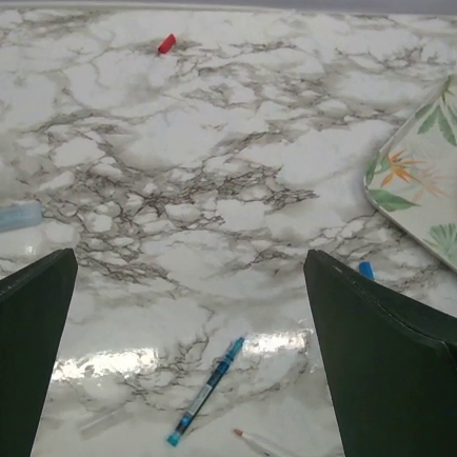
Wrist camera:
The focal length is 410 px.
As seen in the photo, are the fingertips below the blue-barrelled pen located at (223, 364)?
no
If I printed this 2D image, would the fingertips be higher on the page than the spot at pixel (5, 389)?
yes
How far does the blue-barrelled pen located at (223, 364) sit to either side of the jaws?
right: 22 millimetres
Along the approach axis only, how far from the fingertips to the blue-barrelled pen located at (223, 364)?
58 millimetres
